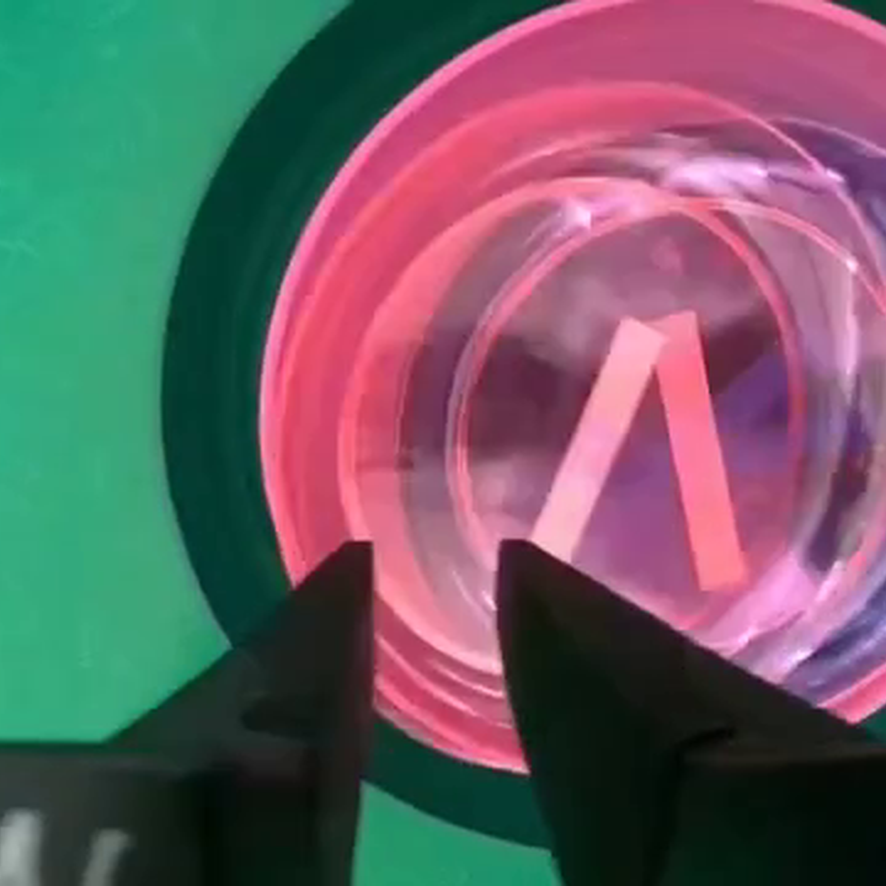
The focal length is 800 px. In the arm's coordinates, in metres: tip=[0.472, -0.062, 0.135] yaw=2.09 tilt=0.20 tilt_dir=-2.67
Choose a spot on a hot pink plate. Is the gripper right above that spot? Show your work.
Hot pink plate: at (316, 370)
Where the gripper would land: (396, 459)
Gap right in the image: about -0.021 m
Gap up in the image: about 0.025 m
Image right, in the arm's axes = (cos(yaw), sin(yaw)) = (cos(2.09), sin(2.09)) = (-0.496, 0.868)
Image up, in the arm's axes = (-sin(yaw), cos(yaw)) = (-0.868, -0.496)
Move = gap right * image right + gap up * image up = -0.021 * (-0.496, 0.868) + 0.025 * (-0.868, -0.496) = (-0.011, -0.031) m
Goal = tip + move = (0.472, -0.062) + (-0.011, -0.031) = (0.461, -0.093) m
Distance to move = sqrt((-0.011)^2 + (-0.031)^2) = 0.033 m
Lined up (within 0.02 m)? 0.033 >= 0.02, so no
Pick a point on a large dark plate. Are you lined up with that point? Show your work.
Large dark plate: at (212, 370)
Where the gripper would land: (396, 459)
Gap right in the image: about -0.049 m
Gap up in the image: about 0.025 m
Image right, in the arm's axes = (cos(yaw), sin(yaw)) = (cos(2.09), sin(2.09)) = (-0.496, 0.868)
Image up, in the arm's axes = (-sin(yaw), cos(yaw)) = (-0.868, -0.496)
Move = gap right * image right + gap up * image up = -0.049 * (-0.496, 0.868) + 0.025 * (-0.868, -0.496) = (0.003, -0.055) m
Goal = tip + move = (0.472, -0.062) + (0.003, -0.055) = (0.475, -0.117) m
Distance to move = sqrt(0.003^2 + (-0.055)^2) = 0.055 m
Lined up (within 0.02 m)? 0.055 >= 0.02, so no
